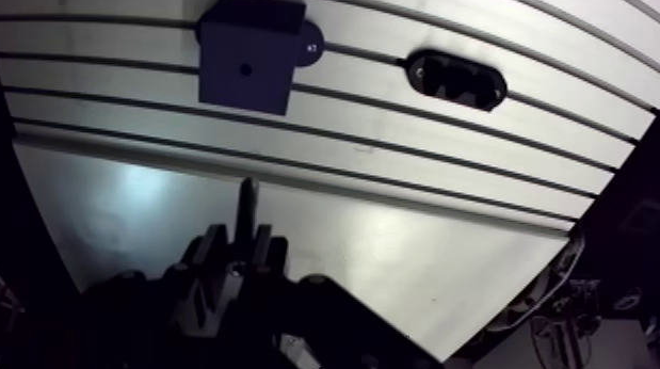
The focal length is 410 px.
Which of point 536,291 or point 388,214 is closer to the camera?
point 388,214

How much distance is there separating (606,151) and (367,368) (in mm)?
476

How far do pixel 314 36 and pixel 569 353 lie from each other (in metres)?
2.585

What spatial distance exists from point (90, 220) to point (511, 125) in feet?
1.905

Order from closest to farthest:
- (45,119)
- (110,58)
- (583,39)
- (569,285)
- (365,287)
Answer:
(583,39), (110,58), (45,119), (365,287), (569,285)

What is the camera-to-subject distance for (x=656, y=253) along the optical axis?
84.49 inches

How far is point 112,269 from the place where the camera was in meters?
0.622

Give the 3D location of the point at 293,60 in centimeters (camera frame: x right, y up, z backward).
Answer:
(-2.7, 9.4, -29.8)

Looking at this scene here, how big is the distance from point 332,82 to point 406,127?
3.68 inches

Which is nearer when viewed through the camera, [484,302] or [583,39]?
[583,39]

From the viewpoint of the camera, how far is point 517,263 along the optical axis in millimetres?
560

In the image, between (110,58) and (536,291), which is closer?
(110,58)

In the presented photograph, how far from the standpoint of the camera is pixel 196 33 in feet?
1.123

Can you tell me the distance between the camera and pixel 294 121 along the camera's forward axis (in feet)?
1.384

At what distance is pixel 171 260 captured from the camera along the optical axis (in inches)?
23.28

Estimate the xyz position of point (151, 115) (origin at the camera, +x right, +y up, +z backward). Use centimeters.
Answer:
(-19.7, 7.8, -42.0)

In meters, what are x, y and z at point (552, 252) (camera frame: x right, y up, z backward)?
(0.334, -0.098, -0.540)

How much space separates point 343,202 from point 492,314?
1.265ft

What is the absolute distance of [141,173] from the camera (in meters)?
0.462

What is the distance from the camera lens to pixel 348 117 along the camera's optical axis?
417 mm

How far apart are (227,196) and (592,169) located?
463mm

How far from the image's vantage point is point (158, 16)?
13.27 inches

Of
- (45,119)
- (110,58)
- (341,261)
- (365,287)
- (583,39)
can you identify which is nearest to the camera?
(583,39)
